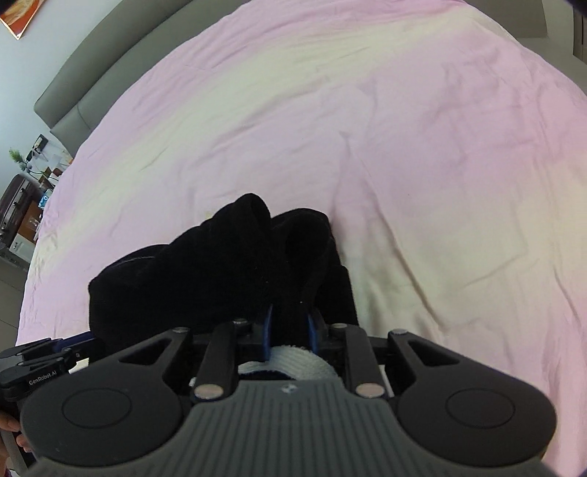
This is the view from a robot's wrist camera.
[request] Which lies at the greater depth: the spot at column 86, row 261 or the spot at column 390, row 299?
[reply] the spot at column 86, row 261
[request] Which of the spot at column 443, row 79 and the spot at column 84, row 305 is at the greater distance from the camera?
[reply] the spot at column 84, row 305
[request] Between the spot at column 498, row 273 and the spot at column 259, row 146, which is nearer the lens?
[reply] the spot at column 498, row 273
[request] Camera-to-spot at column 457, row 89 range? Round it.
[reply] approximately 23 cm
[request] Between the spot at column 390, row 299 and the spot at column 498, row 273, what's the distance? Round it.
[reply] approximately 9 cm
